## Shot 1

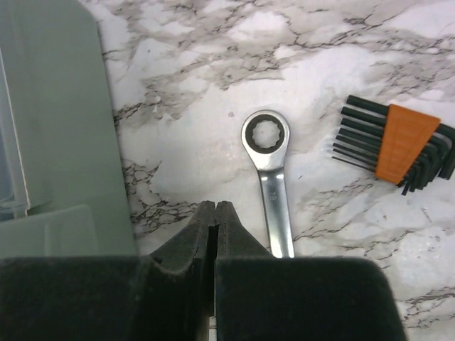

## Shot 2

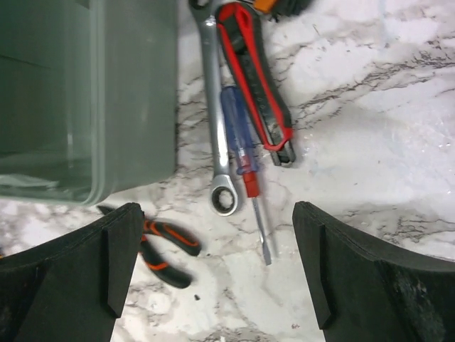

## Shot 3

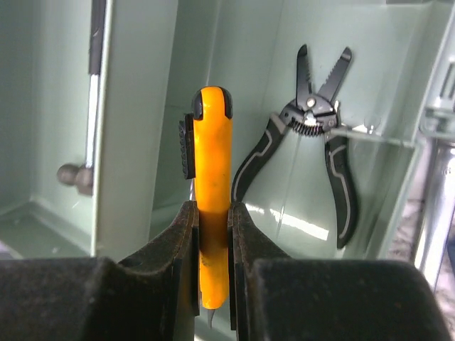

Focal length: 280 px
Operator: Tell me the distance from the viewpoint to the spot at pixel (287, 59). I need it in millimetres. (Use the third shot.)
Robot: About 256 millimetres.
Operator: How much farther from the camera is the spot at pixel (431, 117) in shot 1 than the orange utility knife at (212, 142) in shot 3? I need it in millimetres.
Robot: 70 millimetres.
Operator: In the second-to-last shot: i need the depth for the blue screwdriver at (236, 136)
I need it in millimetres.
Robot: About 256 millimetres.
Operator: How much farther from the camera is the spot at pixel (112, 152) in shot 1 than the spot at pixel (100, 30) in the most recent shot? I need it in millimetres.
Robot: 47 millimetres.
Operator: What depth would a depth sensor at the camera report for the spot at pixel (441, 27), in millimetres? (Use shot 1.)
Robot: About 181 millimetres.
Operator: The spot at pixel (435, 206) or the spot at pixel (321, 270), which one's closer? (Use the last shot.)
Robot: The spot at pixel (321, 270).
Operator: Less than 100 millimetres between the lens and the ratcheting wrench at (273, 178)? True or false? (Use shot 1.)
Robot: False.
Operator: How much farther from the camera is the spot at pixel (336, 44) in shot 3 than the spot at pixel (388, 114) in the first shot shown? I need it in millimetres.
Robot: 50 millimetres.
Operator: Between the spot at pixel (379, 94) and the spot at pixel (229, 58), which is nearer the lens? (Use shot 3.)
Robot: The spot at pixel (379, 94).
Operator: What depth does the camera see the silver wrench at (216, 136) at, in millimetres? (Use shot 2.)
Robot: About 272 millimetres.
